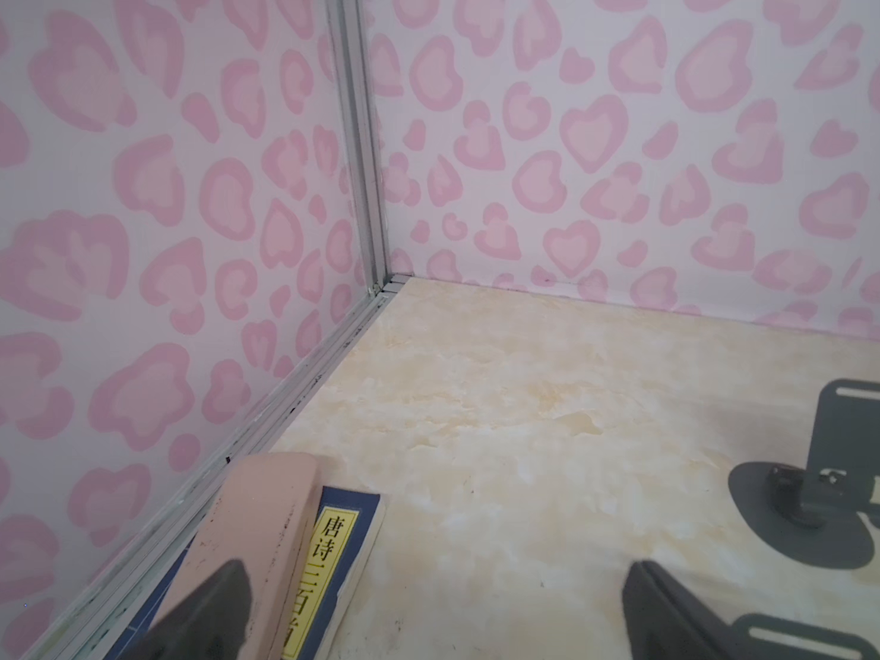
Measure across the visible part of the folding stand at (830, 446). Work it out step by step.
Actual size ~ 12.4 cm
Opposite edges: (827, 567), (832, 381)
Apparent size = sqrt((832 - 827)**2 + (567 - 381)**2) = 186 px
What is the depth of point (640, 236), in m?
0.507
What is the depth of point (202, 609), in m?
0.075
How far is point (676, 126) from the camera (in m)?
0.438
